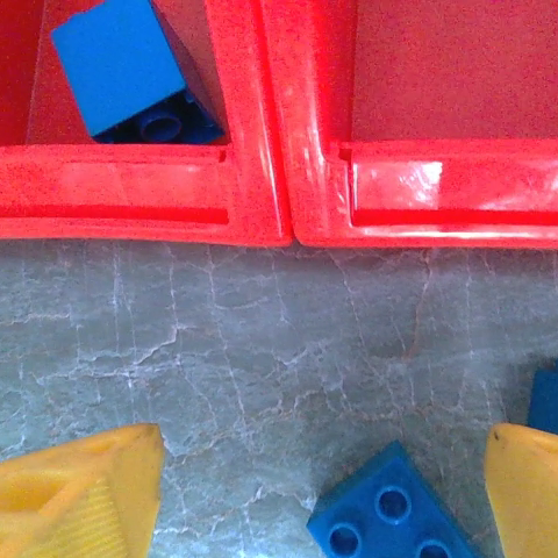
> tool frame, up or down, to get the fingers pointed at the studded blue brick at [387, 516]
down
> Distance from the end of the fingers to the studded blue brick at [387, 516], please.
3.8 centimetres
